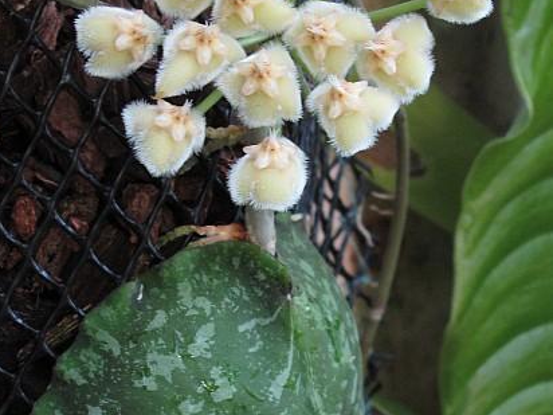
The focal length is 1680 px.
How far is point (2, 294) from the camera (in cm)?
26.8
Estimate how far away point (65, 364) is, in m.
0.261
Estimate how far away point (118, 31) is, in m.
0.241
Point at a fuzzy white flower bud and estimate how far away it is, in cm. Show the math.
Position in the image: (352, 113)
Edges: (308, 101), (391, 121)
Span in pixels = √((391 − 308)² + (121 − 101)²) = 85 px
Physical span ≈ 1.2 cm
Distance = focal length × physical span ÷ span in pixels = 1680 × 1.2 ÷ 85 = 23.7 cm
